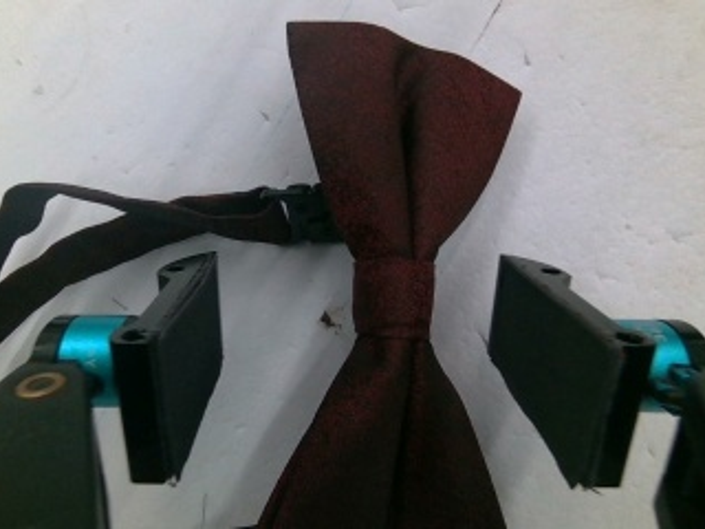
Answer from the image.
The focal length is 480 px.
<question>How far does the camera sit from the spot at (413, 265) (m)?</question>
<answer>The depth is 0.084 m.</answer>
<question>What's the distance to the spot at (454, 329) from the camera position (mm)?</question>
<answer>Depth: 118 mm.</answer>
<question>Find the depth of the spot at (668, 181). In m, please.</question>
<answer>It's roughly 0.122 m from the lens.</answer>
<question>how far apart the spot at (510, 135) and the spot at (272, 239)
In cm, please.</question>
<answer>approx 6.6 cm</answer>
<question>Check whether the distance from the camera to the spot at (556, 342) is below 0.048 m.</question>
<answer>No</answer>
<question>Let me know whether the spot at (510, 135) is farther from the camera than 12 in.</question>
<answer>No</answer>
